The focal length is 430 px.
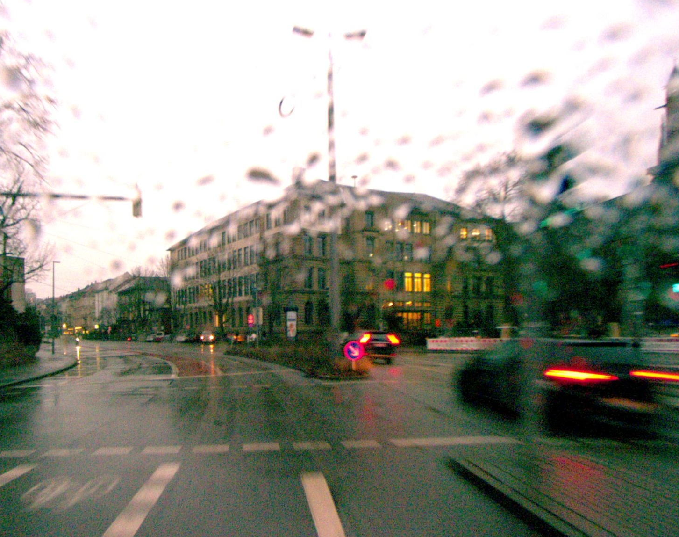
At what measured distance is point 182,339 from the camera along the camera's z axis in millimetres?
66870

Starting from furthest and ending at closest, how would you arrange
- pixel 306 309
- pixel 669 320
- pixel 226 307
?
pixel 669 320, pixel 306 309, pixel 226 307

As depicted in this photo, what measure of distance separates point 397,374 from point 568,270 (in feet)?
147

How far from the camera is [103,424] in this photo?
24.1 feet

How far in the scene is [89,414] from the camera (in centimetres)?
840

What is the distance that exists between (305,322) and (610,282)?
34335 mm

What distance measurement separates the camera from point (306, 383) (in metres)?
13.6

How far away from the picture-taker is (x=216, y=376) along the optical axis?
16224 millimetres

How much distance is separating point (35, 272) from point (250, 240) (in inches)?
1428

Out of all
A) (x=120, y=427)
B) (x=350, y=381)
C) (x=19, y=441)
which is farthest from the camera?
(x=350, y=381)

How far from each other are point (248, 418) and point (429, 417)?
3501 millimetres

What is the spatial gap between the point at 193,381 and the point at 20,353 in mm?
14581

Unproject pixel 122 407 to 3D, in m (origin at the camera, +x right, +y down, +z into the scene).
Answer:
(-5.33, 3.33, 9.32)

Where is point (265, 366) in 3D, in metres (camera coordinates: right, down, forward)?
(-3.71, 4.79, 20.34)

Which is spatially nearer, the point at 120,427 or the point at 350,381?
the point at 120,427

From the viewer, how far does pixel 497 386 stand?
15.1 ft

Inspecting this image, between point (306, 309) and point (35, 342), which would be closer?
point (35, 342)

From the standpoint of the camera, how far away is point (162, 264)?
68885 millimetres

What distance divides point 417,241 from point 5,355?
187 ft

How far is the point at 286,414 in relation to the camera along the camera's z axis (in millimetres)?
8522

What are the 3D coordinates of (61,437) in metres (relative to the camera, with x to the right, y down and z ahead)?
(-4.84, 2.88, 6.34)

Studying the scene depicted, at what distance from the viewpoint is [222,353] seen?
31.6m

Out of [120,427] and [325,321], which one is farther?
[325,321]
